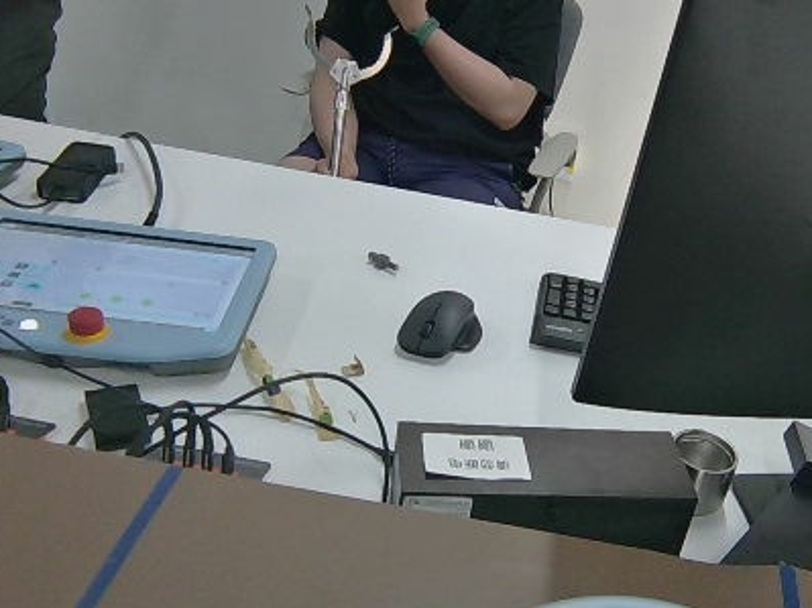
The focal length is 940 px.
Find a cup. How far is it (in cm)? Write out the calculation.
Position in the image: (707, 454)
Edge pixels: (700, 430), (720, 504)
Apparent size = √((720 − 700)² + (504 − 430)²) = 77 px
True size ≈ 6.5 cm
Distance = focal length × true size ÷ apparent size = 940 × 6.5 ÷ 77 = 79.4 cm
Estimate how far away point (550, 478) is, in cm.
70.7
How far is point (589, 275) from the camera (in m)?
1.13
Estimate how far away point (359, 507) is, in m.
0.60
